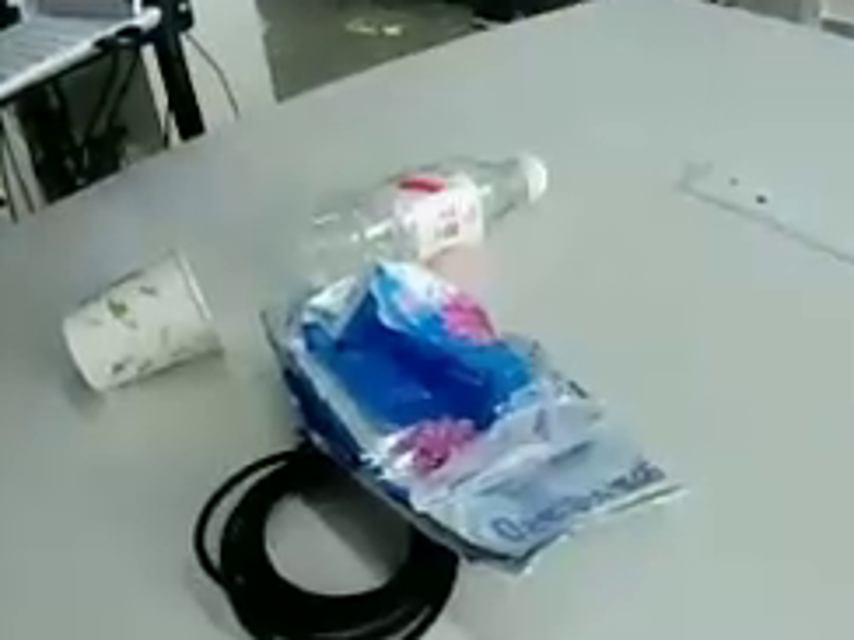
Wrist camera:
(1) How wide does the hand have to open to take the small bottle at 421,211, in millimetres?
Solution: roughly 56 millimetres
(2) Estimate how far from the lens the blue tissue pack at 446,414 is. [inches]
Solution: roughly 12.0 inches
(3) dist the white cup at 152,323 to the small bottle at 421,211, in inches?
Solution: roughly 6.9 inches
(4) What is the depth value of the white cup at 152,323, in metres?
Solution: roughly 0.390 metres
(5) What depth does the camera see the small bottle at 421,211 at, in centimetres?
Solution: roughly 44.7 centimetres
